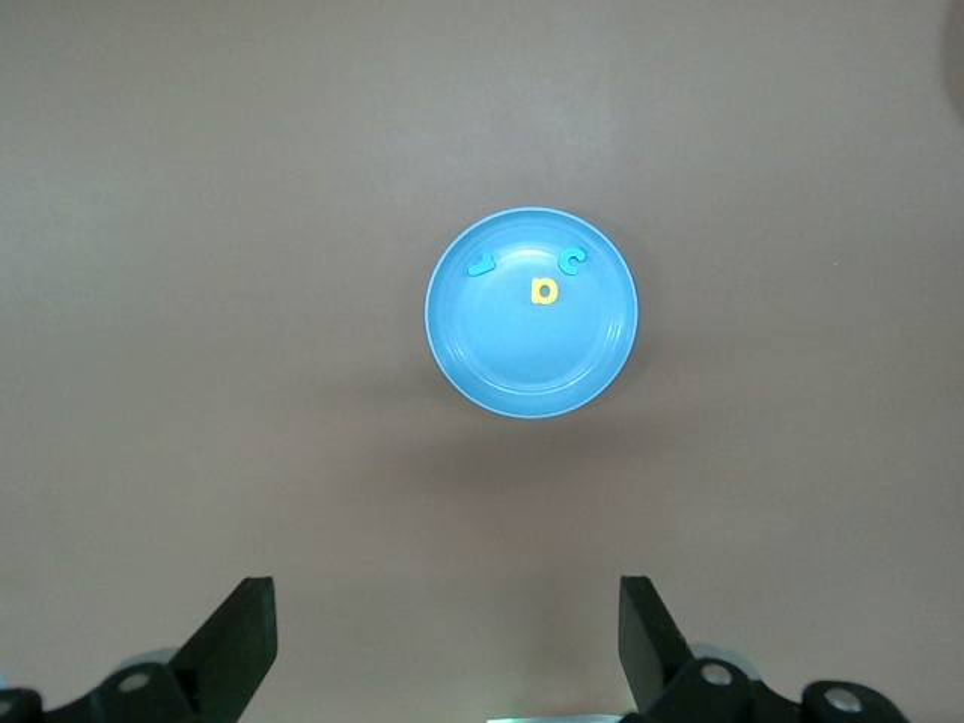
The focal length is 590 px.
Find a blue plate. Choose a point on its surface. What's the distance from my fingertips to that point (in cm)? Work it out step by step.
Where the fingertips would meet: pixel (450, 588), depth ≈ 16.4 cm
Blue plate: pixel (530, 302), depth ≈ 55.9 cm
Forward = object depth - fingertip depth = 55.9 - 16.4 = 39.5 cm
Right of the fingertips ≈ 5.2 cm
Down from the fingertips ≈ -12.5 cm
Total distance = sqrt(forward^2 + right^2 + down^2) = sqrt(39.5^2 + 5.2^2 + (-12.5)^2) = 41.8 cm
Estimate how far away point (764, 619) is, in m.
0.629
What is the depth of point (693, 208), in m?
0.538
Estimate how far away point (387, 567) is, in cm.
64.0
